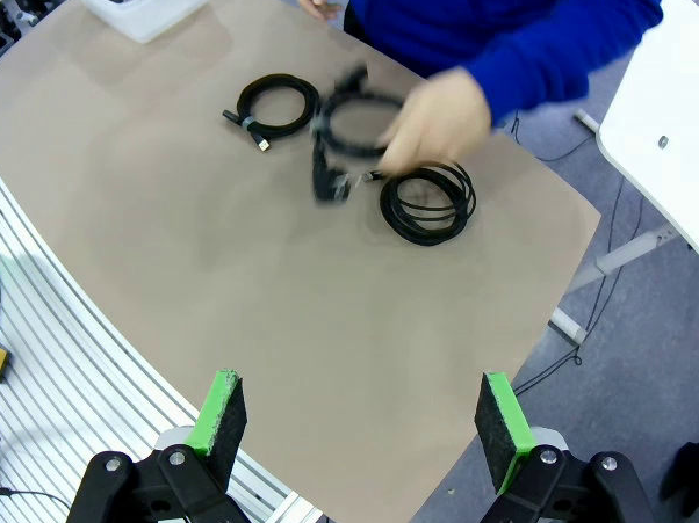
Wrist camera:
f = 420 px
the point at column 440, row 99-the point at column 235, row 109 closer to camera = The point at column 440, row 99
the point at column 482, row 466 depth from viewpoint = 53 in
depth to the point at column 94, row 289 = 20 in
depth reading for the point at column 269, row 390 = 19 in
